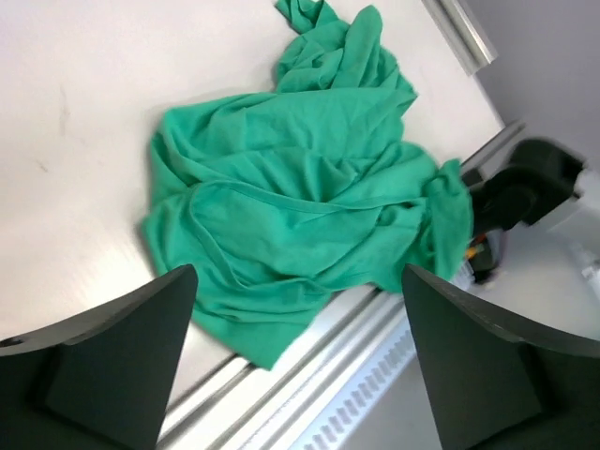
### Quick sanity check: the point at 229,146 more than 20 cm out from the camera?
A. No B. Yes
B

### i need the depth for the point at 410,434
A. 6.4 cm B. 11.6 cm C. 37.6 cm D. 20.9 cm
C

### how far away is the point at 169,133 from the camera in this shot
A. 14.7 cm B. 7.1 cm C. 62.9 cm D. 30.4 cm
D

### Judging by depth only, is the point at 512,366 nearer to the viewer than the point at 367,108?
A. No B. Yes
B

### the depth at the point at 145,212?
A. 30.3 cm B. 43.1 cm
A

### How far into the scene is the point at 25,404, counting from the camera?
A. 11.6 cm B. 6.1 cm C. 3.2 cm D. 1.7 cm
B

### How far are the point at 229,146 and the point at 367,108 from each other?
A. 23.0 cm B. 15.5 cm C. 34.1 cm D. 10.4 cm
B

